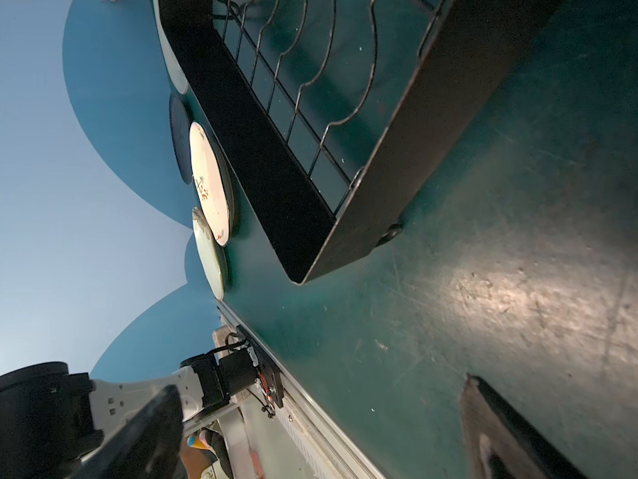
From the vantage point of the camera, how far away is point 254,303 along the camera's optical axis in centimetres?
52.0

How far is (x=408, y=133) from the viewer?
10.4 cm

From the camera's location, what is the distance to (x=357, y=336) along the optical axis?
0.892 ft

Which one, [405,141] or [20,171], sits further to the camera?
[20,171]

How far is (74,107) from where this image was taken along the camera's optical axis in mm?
640

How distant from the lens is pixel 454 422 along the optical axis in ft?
0.658

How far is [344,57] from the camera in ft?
0.619

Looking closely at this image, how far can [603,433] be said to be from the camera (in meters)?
0.130

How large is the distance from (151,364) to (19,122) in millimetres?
577

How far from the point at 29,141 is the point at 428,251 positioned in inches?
31.92

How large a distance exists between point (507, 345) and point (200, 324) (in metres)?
0.816

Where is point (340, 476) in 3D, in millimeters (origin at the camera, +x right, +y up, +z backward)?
(25, -260, -380)

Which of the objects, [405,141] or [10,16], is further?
[10,16]

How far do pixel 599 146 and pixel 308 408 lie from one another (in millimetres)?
412

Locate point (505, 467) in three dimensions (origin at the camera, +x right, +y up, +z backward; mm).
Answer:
(41, -47, -72)

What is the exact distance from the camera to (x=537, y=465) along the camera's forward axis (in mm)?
64

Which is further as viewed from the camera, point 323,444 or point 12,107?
point 12,107

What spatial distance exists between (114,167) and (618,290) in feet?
2.736

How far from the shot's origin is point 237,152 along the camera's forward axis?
0.229 m

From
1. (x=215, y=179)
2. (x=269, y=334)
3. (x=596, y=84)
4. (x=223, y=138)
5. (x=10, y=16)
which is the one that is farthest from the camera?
(x=10, y=16)

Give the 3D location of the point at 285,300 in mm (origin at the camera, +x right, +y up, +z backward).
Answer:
(-43, -70, -397)

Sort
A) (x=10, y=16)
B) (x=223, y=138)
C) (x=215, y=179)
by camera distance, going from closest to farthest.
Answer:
(x=223, y=138) < (x=215, y=179) < (x=10, y=16)

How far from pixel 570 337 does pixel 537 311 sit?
14 mm
